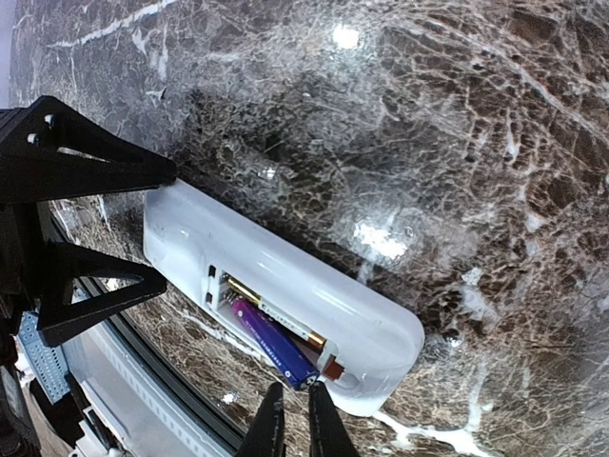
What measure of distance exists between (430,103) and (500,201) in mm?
33

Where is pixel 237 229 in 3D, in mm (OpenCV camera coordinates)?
(-20, 0, 111)

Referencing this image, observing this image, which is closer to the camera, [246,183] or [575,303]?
[575,303]

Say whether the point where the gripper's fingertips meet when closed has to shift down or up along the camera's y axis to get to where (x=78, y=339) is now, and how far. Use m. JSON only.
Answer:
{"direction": "down", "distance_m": 0.109}

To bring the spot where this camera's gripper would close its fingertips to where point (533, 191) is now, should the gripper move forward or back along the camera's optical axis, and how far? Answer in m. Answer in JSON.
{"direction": "back", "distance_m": 0.022}

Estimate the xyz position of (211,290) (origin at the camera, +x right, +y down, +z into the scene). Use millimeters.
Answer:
(-32, 24, 121)

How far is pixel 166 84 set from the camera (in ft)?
0.444

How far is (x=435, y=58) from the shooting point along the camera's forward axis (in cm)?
7.5

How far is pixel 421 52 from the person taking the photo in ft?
0.252

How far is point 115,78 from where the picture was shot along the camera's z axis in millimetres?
159

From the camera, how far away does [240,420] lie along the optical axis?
188mm

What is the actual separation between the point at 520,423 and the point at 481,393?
0.023 metres

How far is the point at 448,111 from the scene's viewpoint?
0.257ft

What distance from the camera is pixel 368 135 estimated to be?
9.3cm

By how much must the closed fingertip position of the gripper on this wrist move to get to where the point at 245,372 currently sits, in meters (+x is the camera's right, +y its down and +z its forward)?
(-0.027, 0.026, 0.071)

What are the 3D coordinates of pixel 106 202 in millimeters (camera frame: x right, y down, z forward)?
(-133, -19, 202)

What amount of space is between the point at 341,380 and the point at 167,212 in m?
0.091

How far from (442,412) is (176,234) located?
0.126 metres

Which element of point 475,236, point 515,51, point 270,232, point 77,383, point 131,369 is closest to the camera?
point 515,51

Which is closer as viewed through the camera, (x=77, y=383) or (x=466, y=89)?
(x=466, y=89)

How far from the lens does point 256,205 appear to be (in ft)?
0.411

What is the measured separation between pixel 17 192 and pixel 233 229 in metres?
0.081

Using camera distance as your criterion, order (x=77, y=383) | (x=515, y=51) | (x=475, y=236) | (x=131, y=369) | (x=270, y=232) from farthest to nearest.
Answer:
1. (x=77, y=383)
2. (x=131, y=369)
3. (x=270, y=232)
4. (x=475, y=236)
5. (x=515, y=51)

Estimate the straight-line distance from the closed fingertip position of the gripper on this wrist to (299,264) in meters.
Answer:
0.042

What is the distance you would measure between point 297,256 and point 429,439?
3.89 inches

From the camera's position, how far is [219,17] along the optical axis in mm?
109
